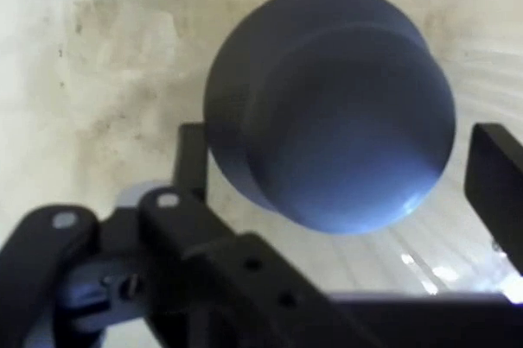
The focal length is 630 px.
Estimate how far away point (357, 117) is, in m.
0.150
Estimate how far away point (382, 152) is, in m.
0.152
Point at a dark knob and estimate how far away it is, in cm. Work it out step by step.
Position in the image: (347, 127)
Endpoints: (218, 53), (448, 162)
Span in the image = sqrt((448 - 218)^2 + (162 - 53)^2) = 255 px
Real span ≈ 6.4 cm
Distance = focal length * real span / span in the image = 630 * 6.4 / 255 = 15.8 cm
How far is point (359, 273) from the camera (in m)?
0.293
